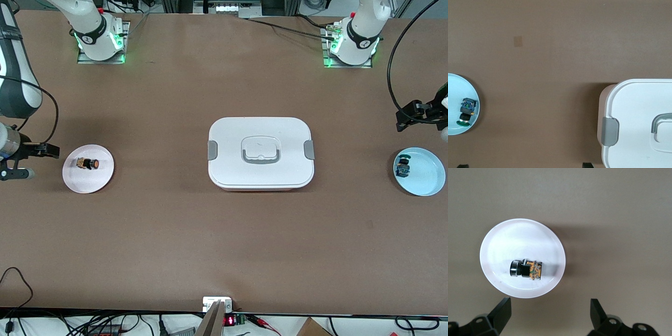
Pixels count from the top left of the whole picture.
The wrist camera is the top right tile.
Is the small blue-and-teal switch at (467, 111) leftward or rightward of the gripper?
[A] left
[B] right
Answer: [A]
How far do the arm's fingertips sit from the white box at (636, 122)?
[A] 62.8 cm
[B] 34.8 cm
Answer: [B]
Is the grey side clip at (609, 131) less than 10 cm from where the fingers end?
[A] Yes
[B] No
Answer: [B]
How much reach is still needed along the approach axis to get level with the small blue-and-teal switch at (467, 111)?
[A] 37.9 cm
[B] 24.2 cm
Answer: [A]
